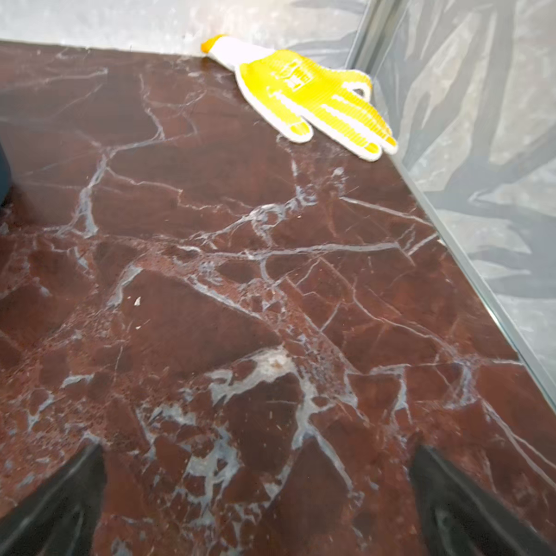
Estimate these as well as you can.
Q1. How far ahead of the fingertips is the yellow glove at (317, 101), measured along the gripper's pointing direction?
A1. 30.8 centimetres

Q2. sideways offset the yellow glove at (317, 101) vs gripper
A2. Right by 6.0 centimetres

